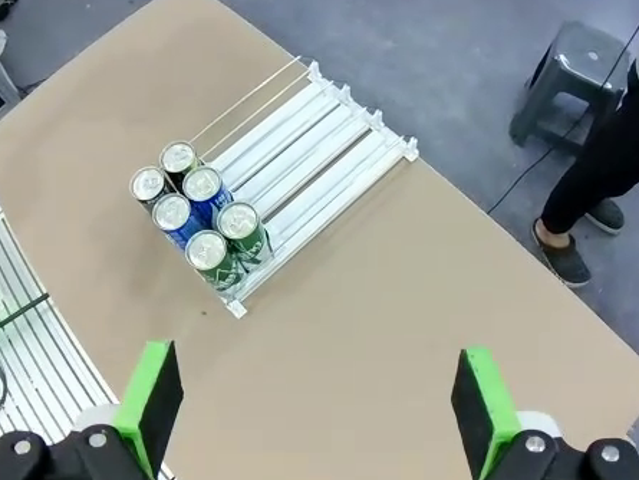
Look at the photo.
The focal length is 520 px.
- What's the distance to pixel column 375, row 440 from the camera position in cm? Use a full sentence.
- Relative to the camera, pixel column 375, row 440 sits at a depth of 66.1 centimeters.
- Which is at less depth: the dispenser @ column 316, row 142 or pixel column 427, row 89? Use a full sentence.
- In the comparison between the dispenser @ column 316, row 142 and pixel column 427, row 89, the closer to the camera is the dispenser @ column 316, row 142.
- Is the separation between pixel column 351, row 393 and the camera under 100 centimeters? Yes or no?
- Yes.
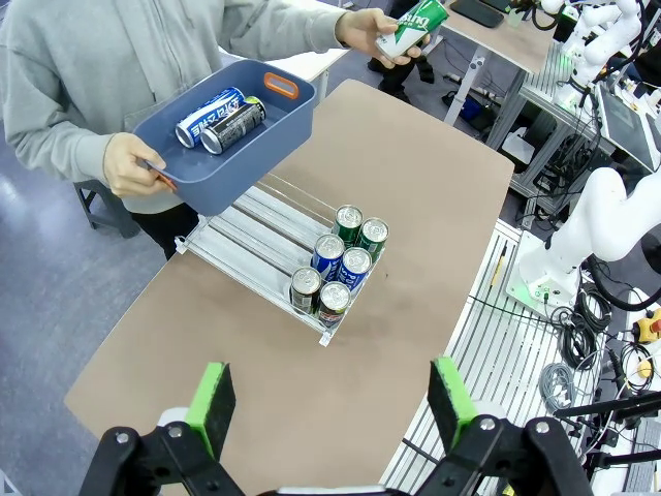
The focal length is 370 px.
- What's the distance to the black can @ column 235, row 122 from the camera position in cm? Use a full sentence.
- Relative to the camera, the black can @ column 235, row 122 sits at a depth of 59.5 centimeters.
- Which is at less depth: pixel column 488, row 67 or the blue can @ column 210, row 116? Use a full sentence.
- In the comparison between pixel column 488, row 67 and the blue can @ column 210, row 116, the closer to the camera is the blue can @ column 210, row 116.
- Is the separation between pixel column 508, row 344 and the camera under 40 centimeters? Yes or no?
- No.
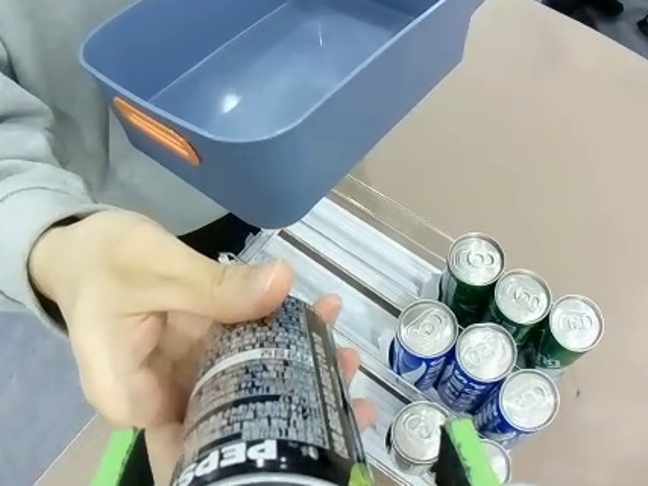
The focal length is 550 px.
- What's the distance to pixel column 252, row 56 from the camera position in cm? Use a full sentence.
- Relative to the camera, pixel column 252, row 56 sits at a depth of 46.0 centimeters.
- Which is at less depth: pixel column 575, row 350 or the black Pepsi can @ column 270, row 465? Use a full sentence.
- In the comparison between pixel column 575, row 350 and the black Pepsi can @ column 270, row 465, the closer to the camera is the black Pepsi can @ column 270, row 465.
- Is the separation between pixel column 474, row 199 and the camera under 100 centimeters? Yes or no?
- Yes.
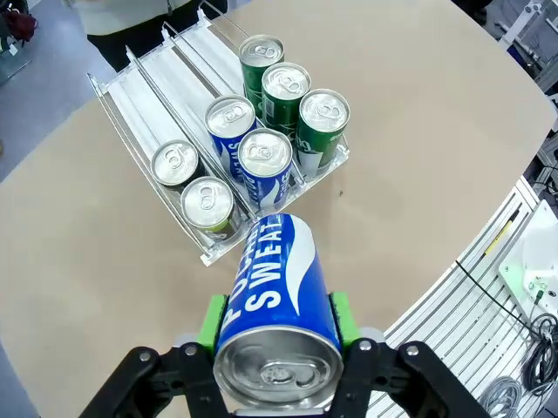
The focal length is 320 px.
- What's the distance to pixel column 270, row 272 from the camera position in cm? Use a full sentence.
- Relative to the camera, pixel column 270, row 272 sits at a depth of 13.2 centimeters.
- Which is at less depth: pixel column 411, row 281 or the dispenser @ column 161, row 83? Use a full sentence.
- In the comparison between pixel column 411, row 281 and the dispenser @ column 161, row 83, the closer to the camera is pixel column 411, row 281.
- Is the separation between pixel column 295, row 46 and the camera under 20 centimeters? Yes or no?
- No.
